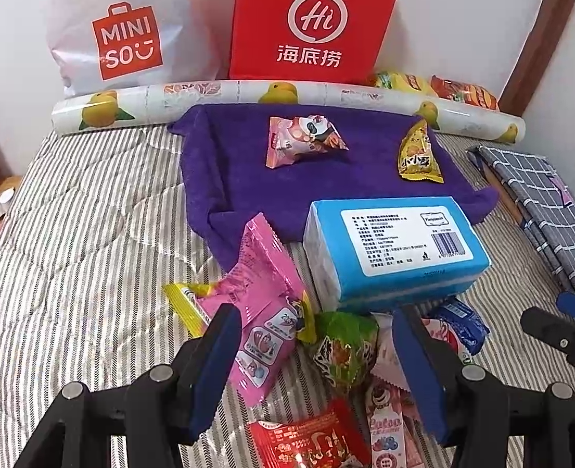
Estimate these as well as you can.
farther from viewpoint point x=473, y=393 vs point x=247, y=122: Point x=247, y=122
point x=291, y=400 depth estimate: 211 mm
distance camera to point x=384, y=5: 359 mm
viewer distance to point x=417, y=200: 286 mm
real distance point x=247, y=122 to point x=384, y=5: 265 mm
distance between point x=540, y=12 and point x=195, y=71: 787 mm
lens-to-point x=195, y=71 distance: 396 mm
